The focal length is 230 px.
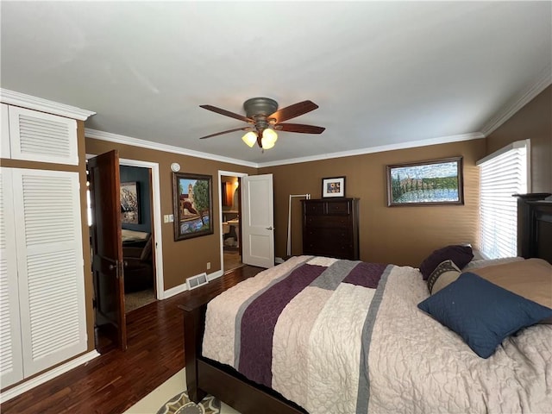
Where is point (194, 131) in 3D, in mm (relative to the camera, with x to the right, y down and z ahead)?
(-1008, -934, 2850)

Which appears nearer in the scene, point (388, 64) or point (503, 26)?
point (503, 26)

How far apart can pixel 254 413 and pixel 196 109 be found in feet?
7.92

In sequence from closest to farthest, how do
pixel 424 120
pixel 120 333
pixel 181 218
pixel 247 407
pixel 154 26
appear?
1. pixel 154 26
2. pixel 247 407
3. pixel 120 333
4. pixel 424 120
5. pixel 181 218

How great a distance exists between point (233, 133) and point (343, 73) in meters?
1.68

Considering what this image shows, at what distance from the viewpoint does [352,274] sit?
2180 millimetres

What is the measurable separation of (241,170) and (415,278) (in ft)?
12.3

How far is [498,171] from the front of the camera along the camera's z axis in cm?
264

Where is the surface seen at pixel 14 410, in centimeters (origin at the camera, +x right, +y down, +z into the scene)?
(-186, 145, 164)

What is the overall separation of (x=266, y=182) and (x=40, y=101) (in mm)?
3288

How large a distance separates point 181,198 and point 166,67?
2.51 m

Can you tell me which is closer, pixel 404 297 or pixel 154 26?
pixel 154 26

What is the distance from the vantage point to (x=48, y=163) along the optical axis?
196 centimetres

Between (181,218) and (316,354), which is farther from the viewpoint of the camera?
(181,218)

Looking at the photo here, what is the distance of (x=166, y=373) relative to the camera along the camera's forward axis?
1.98 m

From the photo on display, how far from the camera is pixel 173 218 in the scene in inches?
143

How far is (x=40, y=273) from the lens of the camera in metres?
1.91

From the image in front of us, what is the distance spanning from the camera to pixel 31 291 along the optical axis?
1862 millimetres

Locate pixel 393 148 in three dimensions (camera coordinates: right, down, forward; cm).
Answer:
(193, -95, 378)

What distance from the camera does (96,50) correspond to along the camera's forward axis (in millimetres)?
1313

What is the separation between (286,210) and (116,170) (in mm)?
3303

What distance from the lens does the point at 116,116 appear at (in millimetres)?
2332

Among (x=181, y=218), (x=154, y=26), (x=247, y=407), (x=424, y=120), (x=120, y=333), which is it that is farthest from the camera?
(x=181, y=218)
